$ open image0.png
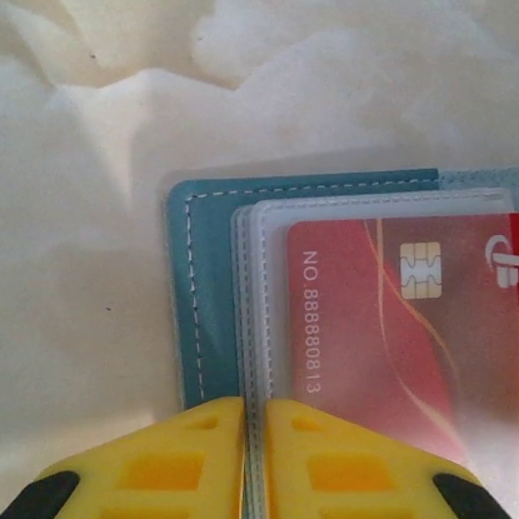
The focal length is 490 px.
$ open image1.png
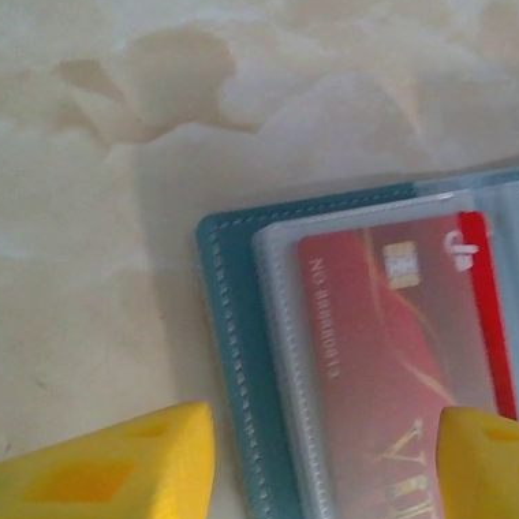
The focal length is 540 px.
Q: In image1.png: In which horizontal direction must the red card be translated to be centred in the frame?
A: Left.
